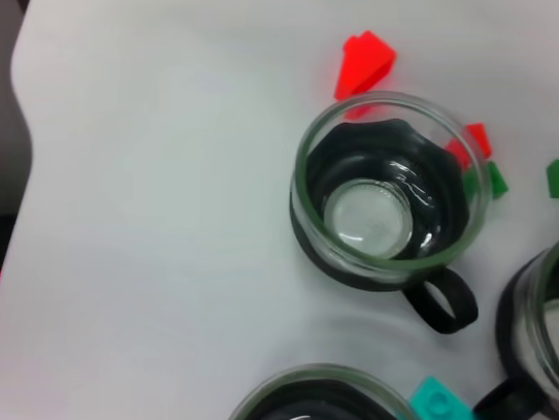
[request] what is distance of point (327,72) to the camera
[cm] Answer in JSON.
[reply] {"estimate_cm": 32}
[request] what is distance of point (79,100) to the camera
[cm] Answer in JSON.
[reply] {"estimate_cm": 30}
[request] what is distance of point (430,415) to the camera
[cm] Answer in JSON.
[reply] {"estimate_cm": 25}
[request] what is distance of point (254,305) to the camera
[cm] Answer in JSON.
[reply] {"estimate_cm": 27}
